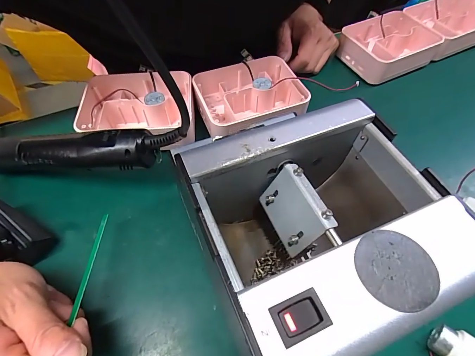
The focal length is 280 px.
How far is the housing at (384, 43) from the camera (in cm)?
42.8
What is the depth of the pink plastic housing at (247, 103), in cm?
36.0
